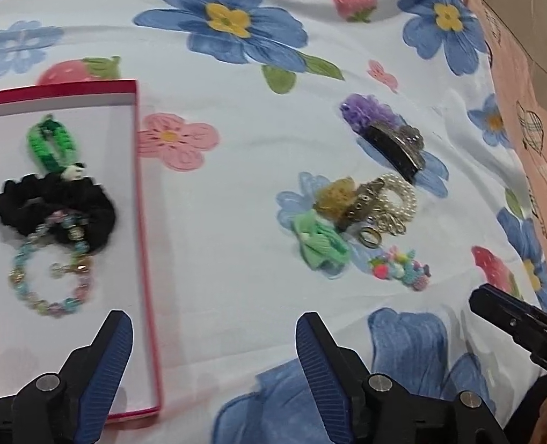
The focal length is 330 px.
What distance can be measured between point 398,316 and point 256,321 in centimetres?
10.8

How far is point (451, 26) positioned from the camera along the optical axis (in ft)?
1.928

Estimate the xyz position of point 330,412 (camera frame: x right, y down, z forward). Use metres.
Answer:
(0.018, 0.053, 0.081)

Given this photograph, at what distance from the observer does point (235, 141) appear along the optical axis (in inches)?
12.05

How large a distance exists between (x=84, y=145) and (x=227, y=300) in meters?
0.180

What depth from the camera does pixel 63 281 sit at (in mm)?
173

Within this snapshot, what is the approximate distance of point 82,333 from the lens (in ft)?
0.520

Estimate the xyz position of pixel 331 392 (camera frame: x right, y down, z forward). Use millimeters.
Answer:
(18, 47, 83)

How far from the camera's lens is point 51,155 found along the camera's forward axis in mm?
212

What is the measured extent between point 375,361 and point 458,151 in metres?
0.565

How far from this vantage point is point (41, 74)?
10.86 inches

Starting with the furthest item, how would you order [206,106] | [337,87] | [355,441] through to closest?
[337,87] → [206,106] → [355,441]

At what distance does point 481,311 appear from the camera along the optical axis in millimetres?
192

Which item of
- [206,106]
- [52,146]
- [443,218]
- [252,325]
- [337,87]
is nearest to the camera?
[252,325]

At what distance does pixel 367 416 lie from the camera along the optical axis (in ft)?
0.230

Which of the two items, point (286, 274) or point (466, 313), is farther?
point (466, 313)

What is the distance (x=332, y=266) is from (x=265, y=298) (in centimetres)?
6.9

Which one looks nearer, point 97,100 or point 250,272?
point 250,272

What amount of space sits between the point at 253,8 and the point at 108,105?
1.141 feet

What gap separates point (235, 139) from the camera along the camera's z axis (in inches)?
12.11

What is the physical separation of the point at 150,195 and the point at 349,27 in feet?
1.858

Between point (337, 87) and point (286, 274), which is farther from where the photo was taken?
point (337, 87)

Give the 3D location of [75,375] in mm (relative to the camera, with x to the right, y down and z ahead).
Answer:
(-51, 41, 69)
